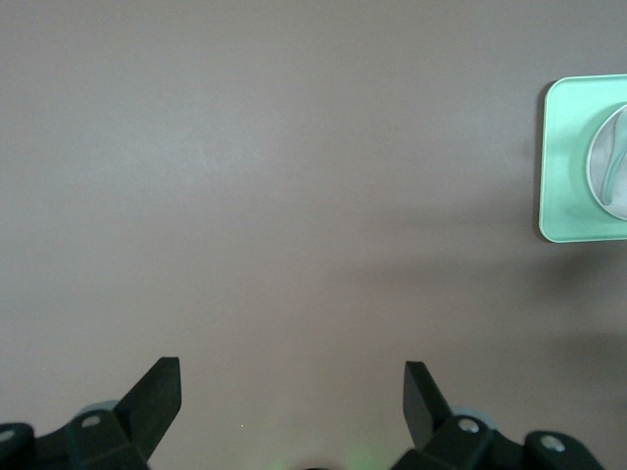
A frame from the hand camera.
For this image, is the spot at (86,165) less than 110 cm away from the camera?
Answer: yes
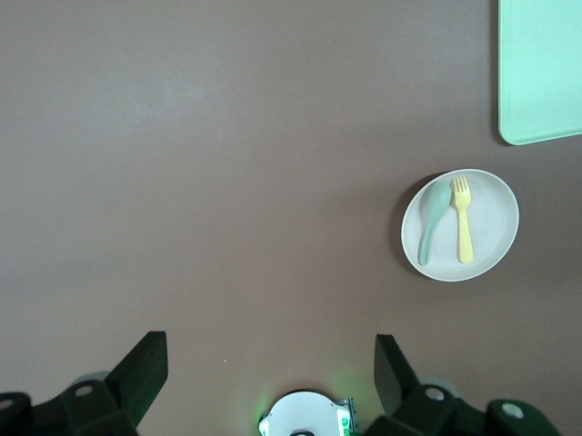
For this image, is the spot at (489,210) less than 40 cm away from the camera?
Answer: no
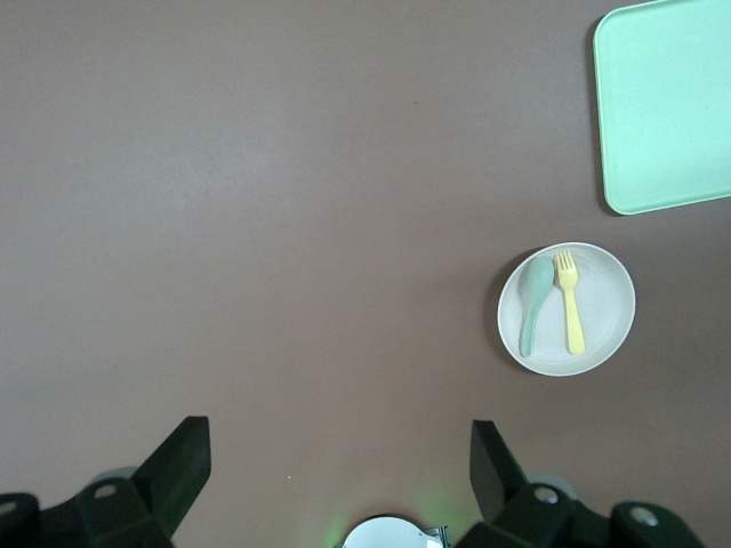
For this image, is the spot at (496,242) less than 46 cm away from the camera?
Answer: no
